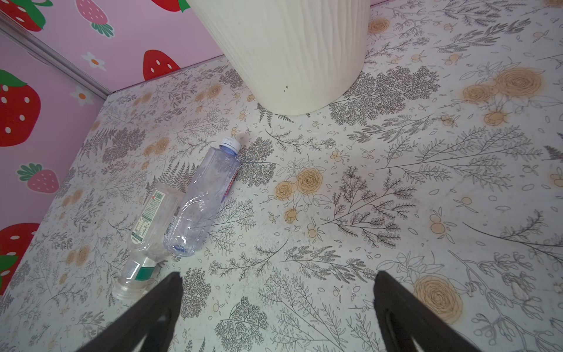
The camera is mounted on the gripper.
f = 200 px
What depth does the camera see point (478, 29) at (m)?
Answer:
About 0.289 meters from the camera.
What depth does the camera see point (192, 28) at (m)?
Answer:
About 0.500 meters from the camera.
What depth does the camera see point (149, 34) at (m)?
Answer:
About 0.528 meters from the camera.
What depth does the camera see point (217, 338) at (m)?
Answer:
About 0.255 meters from the camera.
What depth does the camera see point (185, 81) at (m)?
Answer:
About 0.537 meters from the camera.
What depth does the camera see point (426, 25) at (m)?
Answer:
About 0.325 meters from the camera.
